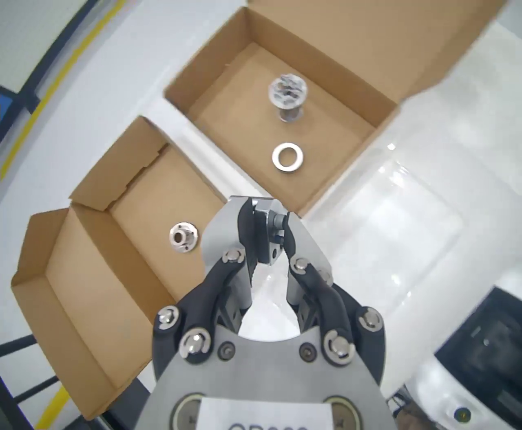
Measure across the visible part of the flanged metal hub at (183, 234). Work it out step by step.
True span ≈ 5.7 cm
Endpoints: (183, 222), (183, 252)
Span in pixels = 252 - 222 = 30 px
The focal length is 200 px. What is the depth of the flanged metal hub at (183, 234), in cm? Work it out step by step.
Distance = focal length * true span / span in pixels = 200 * 5.7 / 30 = 38.0 cm
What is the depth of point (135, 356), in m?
0.31
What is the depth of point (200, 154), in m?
0.37
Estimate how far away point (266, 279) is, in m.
0.33
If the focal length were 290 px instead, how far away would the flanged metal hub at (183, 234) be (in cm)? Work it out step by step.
Distance = focal length * true span / span in pixels = 290 * 5.7 / 30 = 55.1 cm
